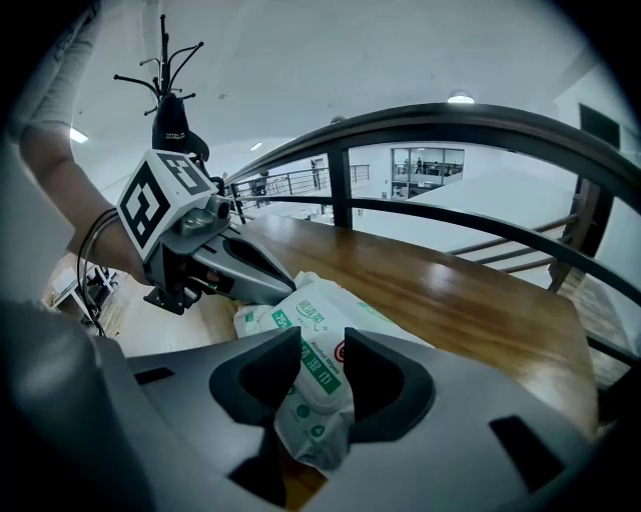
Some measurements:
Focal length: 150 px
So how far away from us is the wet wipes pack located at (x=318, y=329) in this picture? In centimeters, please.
About 11.7 centimetres
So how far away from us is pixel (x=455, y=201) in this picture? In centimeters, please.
About 126.5 centimetres
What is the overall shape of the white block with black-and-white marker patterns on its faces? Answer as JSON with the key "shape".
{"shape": "cube"}
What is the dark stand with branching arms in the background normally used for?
Hanging coats, hats and bags
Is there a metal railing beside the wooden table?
Yes, a dark metal railing runs beside the table.
